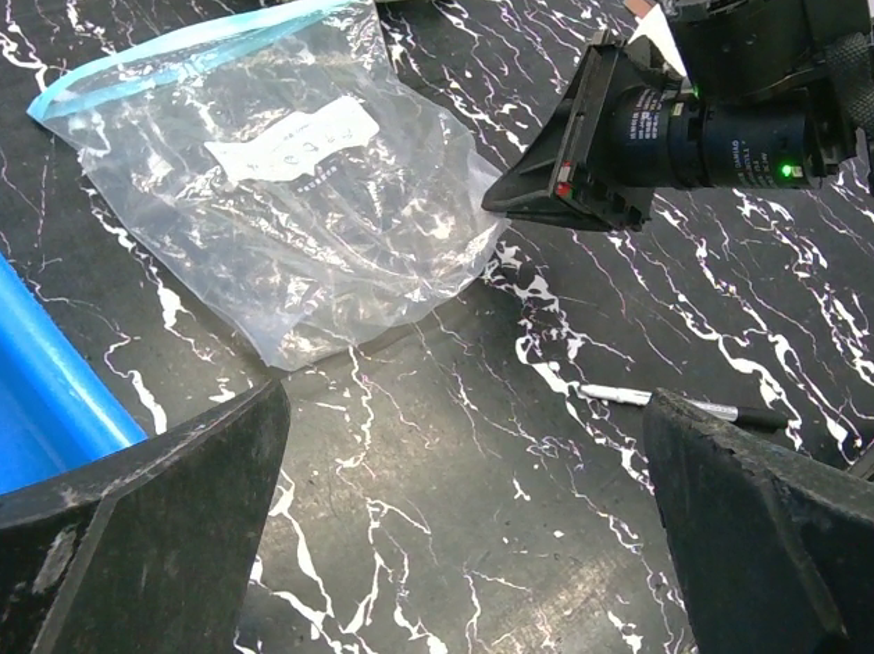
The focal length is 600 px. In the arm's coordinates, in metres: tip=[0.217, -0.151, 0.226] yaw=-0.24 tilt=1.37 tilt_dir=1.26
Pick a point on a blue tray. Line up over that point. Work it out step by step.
Blue tray: at (7, 414)
Going straight down, the gripper lands at: (354, 534)
Gap right in the image ≈ -0.187 m
Gap up in the image ≈ 0.051 m
Image right, in the arm's axes = (cos(yaw), sin(yaw)) = (cos(-0.24), sin(-0.24)) = (0.971, -0.238)
Image up, in the arm's axes = (-sin(yaw), cos(yaw)) = (0.238, 0.971)
Move = gap right × image right + gap up × image up = -0.187 × (0.971, -0.238) + 0.051 × (0.238, 0.971) = (-0.169, 0.094) m
Goal = tip + move = (0.217, -0.151) + (-0.169, 0.094) = (0.048, -0.057) m
Length of the move = √((-0.169)² + 0.094²) = 0.193 m
Lined up before moving (within 0.02 m)? 0.193 ≥ 0.02, so no
